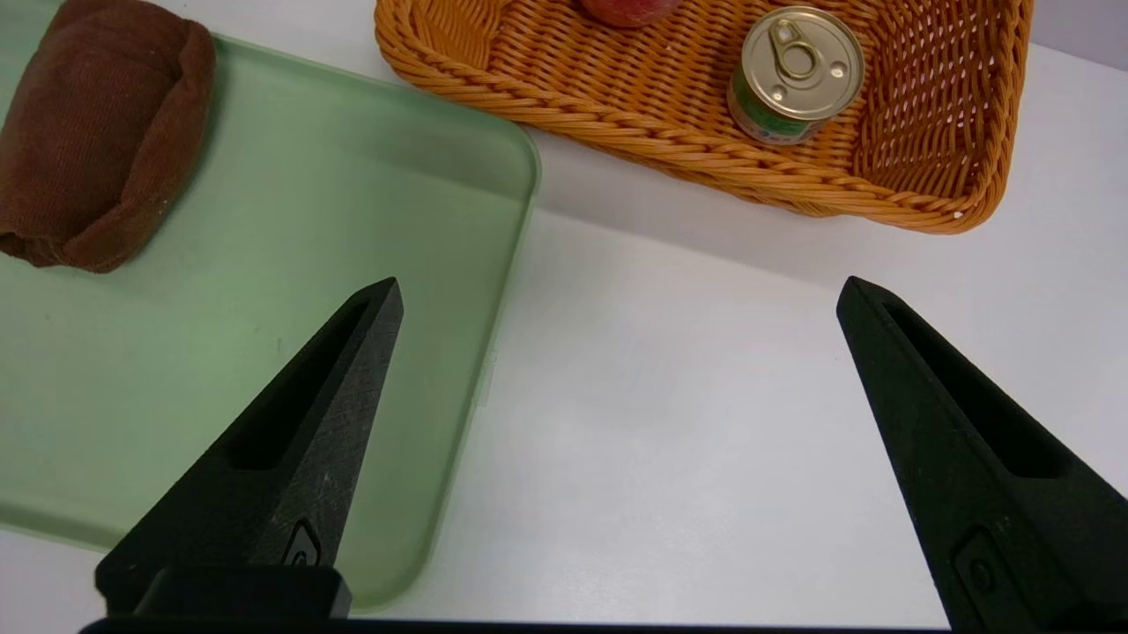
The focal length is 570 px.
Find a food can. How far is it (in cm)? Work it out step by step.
Position in the image: (800, 69)
Opposite edges: (740, 57), (855, 98)
Size in pixels = √((855 − 740)² + (98 − 57)²) = 122 px
Physical size ≈ 6.4 cm
Distance = focal length × physical size / size in pixels = 570 × 6.4 / 122 = 29.9 cm
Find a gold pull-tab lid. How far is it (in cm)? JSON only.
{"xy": [785, 32], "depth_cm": 30.4}
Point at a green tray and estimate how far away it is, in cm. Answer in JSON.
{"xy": [362, 186], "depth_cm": 31.8}
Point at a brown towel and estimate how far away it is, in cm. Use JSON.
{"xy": [107, 115], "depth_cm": 25.3}
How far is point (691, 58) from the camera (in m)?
0.340
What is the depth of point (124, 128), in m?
0.258
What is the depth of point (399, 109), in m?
0.327
